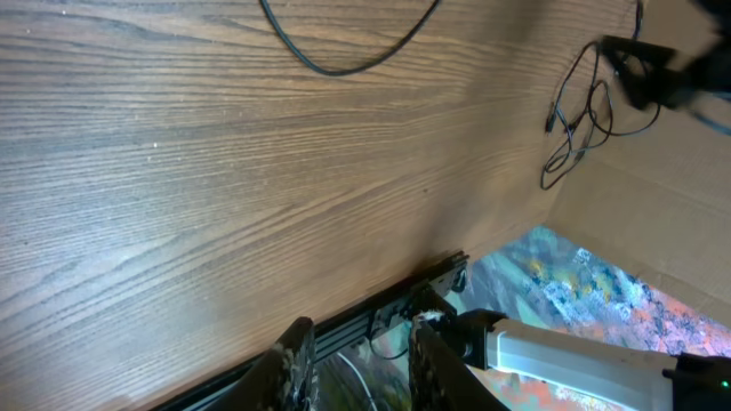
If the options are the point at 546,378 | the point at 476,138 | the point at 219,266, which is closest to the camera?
the point at 219,266

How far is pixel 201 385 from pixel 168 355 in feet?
0.240

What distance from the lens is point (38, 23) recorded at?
0.193 m

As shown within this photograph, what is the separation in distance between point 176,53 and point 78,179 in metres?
0.104

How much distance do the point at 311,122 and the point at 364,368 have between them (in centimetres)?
171.0

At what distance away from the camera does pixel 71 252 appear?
0.256 meters

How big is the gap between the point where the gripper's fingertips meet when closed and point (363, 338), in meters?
0.505

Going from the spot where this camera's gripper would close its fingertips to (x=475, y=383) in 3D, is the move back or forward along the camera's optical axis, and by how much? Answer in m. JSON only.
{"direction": "back", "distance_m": 0.032}

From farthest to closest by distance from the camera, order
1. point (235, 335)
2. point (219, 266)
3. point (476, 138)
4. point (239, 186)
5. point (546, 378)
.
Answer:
1. point (476, 138)
2. point (546, 378)
3. point (235, 335)
4. point (219, 266)
5. point (239, 186)

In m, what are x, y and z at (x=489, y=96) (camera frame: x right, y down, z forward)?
(0.169, -0.151, 0.511)

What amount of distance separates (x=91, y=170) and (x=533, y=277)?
1.097 metres

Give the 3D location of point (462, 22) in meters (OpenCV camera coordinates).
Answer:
(0.104, -0.201, 0.403)

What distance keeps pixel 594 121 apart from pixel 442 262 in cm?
50.3

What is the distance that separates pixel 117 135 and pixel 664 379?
51.3cm

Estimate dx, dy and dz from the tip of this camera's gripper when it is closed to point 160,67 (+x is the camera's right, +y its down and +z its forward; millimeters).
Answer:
(-133, -123, 143)

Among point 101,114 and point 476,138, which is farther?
point 476,138

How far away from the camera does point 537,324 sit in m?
1.106

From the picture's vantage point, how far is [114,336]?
12.24 inches

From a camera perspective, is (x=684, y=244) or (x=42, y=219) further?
(x=684, y=244)

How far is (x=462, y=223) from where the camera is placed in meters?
0.650

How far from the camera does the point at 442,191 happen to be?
1.812 ft

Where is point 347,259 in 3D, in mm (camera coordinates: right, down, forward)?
(-24, 69, 478)

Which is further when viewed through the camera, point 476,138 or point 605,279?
point 605,279

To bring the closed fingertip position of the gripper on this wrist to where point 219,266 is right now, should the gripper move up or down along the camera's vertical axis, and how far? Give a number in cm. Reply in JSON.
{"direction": "down", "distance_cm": 2.3}

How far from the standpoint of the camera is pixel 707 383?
0.332 meters

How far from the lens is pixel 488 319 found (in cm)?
50.1

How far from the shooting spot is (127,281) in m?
0.294
